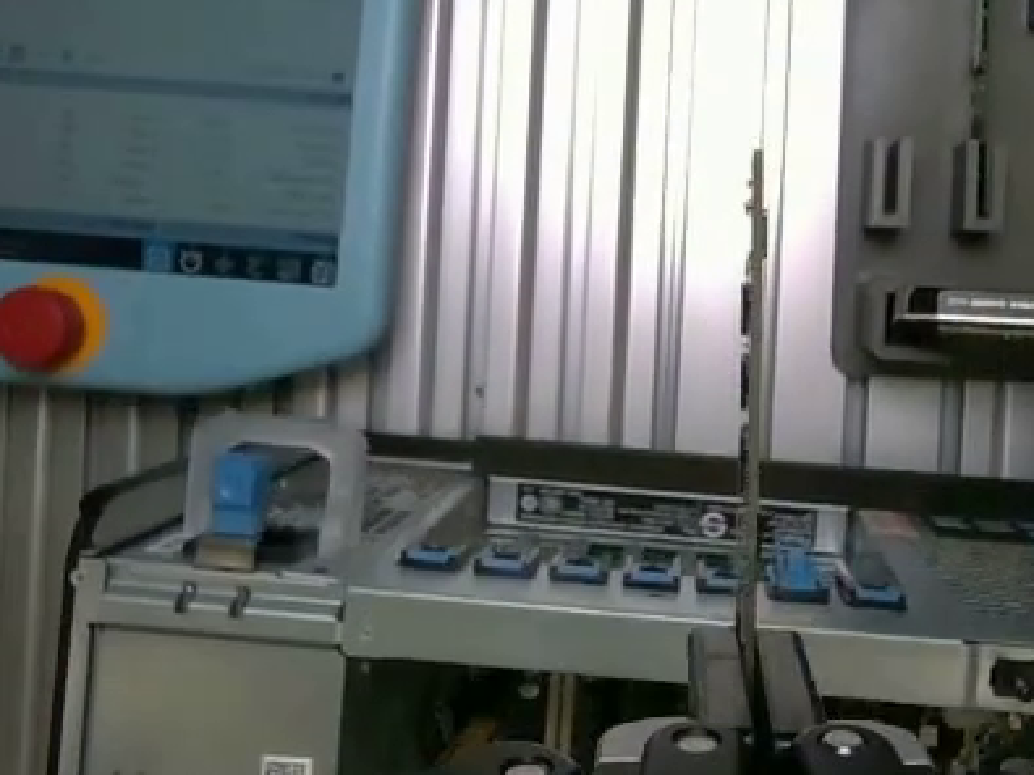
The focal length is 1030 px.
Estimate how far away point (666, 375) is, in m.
0.428
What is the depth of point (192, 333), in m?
0.393
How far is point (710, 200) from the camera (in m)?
0.429
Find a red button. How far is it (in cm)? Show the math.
Pixel: (40, 328)
Endpoints: (37, 286), (37, 370)
Apparent span = 370 - 286 = 84 px
Real span ~ 3.1 cm
Distance = focal length * real span / apparent span = 1030 * 3.1 / 84 = 38.0 cm
